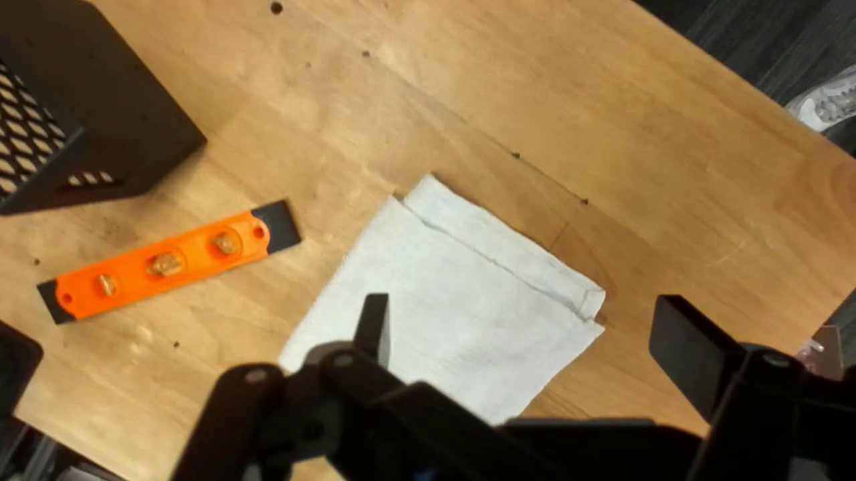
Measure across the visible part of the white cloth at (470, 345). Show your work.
Real size ≈ 20.3 cm
Edges: (344, 261), (539, 391)
Size in pixels = √((539 - 344)² + (391 - 261)²) = 234 px
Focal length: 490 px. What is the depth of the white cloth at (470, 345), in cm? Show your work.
Depth = focal length × real size / size in pixels = 490 × 20.3 / 234 = 42.5 cm
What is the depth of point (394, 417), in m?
0.088
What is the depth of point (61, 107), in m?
0.267
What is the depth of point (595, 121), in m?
0.389
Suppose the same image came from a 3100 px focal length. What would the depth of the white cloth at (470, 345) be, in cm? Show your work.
Depth = focal length × real size / size in pixels = 3100 × 20.3 / 234 = 268.9 cm
